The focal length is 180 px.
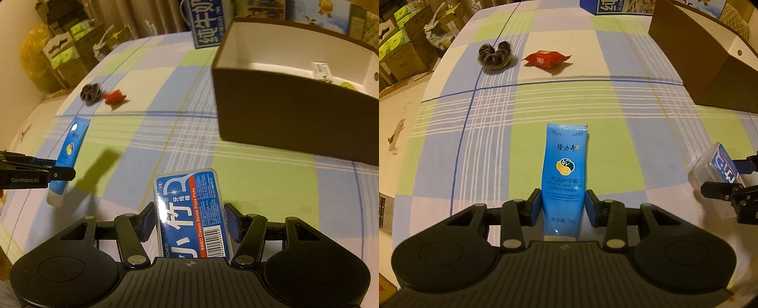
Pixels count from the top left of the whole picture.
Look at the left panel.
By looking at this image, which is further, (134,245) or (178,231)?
(178,231)

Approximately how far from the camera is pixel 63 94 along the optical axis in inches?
45.94

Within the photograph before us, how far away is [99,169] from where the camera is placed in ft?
0.92

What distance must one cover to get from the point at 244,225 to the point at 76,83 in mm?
1474

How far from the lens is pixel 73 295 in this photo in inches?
1.28

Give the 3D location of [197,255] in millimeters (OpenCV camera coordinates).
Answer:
(5, 66, 107)

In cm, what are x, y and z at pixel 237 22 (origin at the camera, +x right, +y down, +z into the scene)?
(9.8, -27.3, 30.2)

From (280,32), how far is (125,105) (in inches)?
14.36

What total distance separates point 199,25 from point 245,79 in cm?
35.8

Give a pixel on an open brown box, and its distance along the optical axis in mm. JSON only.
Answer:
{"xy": [302, 115], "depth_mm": 179}

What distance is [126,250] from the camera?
0.201ft

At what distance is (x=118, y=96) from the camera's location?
36.5cm

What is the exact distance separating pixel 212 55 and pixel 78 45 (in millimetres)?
1026

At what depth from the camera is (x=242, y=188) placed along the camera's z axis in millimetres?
217

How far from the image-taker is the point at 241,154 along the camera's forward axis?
0.25m

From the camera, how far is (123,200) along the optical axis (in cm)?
23.7

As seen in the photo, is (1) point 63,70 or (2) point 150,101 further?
(1) point 63,70
